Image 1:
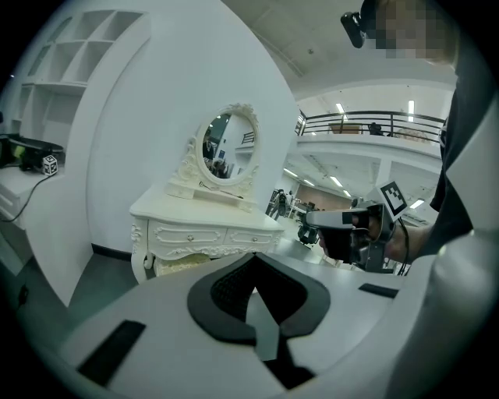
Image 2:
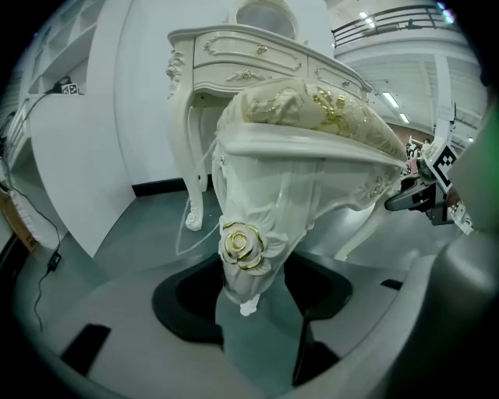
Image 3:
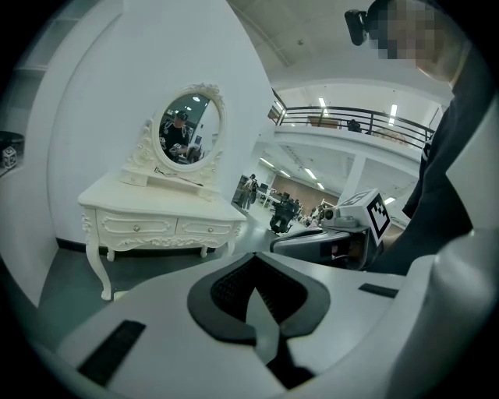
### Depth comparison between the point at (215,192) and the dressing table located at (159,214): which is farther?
point at (215,192)

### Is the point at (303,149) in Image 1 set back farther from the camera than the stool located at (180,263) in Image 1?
Yes

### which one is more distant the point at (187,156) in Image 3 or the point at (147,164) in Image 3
point at (187,156) in Image 3

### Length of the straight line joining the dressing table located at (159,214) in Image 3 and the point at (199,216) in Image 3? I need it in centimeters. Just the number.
21.4

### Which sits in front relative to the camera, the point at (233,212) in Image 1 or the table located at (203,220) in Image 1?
table located at (203,220) in Image 1

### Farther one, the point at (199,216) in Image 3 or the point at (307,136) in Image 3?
point at (307,136) in Image 3

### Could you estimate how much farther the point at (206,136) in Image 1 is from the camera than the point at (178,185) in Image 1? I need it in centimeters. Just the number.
11.0

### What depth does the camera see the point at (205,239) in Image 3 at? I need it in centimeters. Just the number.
70.1

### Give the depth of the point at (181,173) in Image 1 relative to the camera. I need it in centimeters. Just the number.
74.8

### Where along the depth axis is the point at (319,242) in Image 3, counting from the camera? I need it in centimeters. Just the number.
12.0

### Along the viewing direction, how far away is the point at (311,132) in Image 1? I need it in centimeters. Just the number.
293.4

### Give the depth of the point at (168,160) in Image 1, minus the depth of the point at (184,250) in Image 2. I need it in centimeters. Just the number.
27.4

